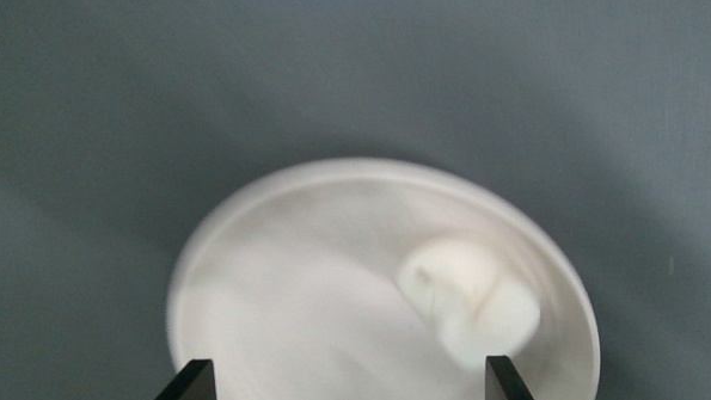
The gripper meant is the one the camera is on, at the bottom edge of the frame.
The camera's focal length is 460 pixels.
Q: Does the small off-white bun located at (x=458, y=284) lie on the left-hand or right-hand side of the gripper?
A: right
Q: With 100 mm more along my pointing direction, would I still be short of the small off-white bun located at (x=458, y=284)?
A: no
